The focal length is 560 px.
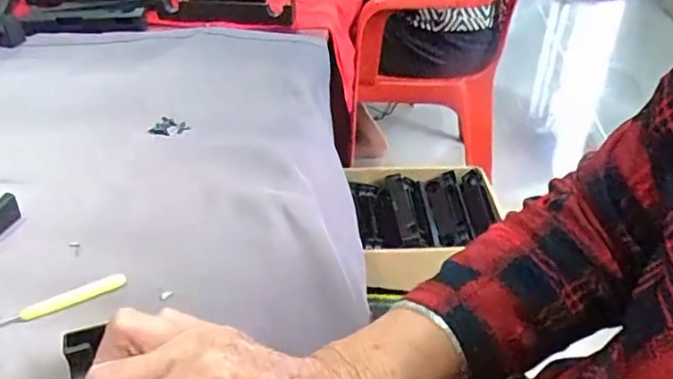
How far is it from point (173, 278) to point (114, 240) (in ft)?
0.198

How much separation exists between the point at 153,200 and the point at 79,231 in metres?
0.057

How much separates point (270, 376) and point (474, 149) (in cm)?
105.6

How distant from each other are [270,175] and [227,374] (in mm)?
253

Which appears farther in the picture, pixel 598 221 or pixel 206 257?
pixel 206 257

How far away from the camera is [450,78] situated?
1123 mm

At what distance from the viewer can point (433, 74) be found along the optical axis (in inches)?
43.77

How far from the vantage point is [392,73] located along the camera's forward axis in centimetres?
109.5

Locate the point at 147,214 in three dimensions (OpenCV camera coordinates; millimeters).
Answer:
(-141, 18, 412)

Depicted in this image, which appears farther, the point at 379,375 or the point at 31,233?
the point at 31,233

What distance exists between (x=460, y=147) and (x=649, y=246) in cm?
135.5

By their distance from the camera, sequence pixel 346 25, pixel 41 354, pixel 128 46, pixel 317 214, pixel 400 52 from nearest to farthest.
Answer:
1. pixel 41 354
2. pixel 317 214
3. pixel 128 46
4. pixel 346 25
5. pixel 400 52

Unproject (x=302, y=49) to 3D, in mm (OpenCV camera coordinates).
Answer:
(-43, -177, 702)

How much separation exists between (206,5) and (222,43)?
89mm

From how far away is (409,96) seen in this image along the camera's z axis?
113.6cm

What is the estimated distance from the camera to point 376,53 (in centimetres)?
103.9

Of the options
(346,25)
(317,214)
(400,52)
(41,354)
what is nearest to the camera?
(41,354)

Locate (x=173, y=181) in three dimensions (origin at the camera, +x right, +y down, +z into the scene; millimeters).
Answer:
(-131, -7, 445)

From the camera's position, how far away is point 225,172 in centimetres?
46.4

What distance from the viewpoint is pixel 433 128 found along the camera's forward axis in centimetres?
164.4

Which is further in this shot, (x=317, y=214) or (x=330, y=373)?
(x=317, y=214)

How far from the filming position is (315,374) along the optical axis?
0.267 m

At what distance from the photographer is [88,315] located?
13.68 inches
